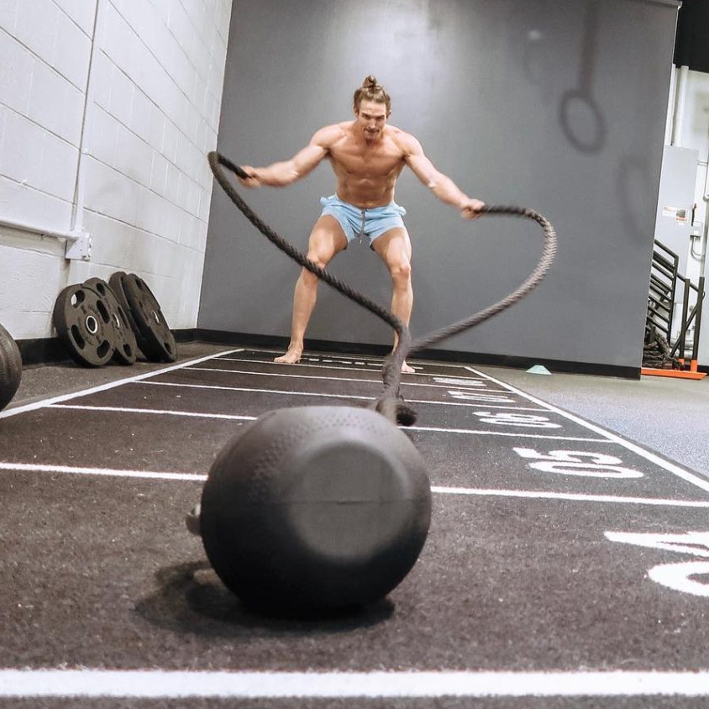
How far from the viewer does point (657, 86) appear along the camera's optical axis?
6.63 meters

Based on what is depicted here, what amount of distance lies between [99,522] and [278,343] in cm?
505

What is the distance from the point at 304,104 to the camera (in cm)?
620

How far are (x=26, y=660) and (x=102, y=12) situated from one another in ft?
11.1

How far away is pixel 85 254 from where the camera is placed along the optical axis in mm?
3591

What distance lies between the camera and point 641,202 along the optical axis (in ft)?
21.8

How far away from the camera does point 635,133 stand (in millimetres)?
6616

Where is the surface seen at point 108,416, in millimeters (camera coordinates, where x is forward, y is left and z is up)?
(2265, 727, -182)

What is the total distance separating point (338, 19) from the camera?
6.24 meters

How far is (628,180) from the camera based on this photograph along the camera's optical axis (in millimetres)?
6603

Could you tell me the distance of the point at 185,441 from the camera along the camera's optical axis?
1999 millimetres

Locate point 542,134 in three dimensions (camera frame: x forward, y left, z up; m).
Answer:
(6.49, -1.61, 1.88)

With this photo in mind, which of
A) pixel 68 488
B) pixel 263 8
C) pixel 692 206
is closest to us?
pixel 68 488

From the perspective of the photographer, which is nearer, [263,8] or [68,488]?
[68,488]

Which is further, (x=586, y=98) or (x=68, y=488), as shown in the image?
(x=586, y=98)

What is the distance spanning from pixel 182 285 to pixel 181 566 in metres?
4.74

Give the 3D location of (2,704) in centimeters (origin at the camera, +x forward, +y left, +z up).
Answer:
(68, 31, -31)

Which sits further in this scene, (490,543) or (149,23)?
(149,23)

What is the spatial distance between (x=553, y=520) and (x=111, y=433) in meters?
1.15

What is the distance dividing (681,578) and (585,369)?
5.66 m

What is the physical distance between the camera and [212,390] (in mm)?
3118

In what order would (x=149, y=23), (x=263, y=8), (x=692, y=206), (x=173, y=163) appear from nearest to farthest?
(x=149, y=23), (x=173, y=163), (x=263, y=8), (x=692, y=206)

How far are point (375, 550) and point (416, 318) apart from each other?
555 centimetres
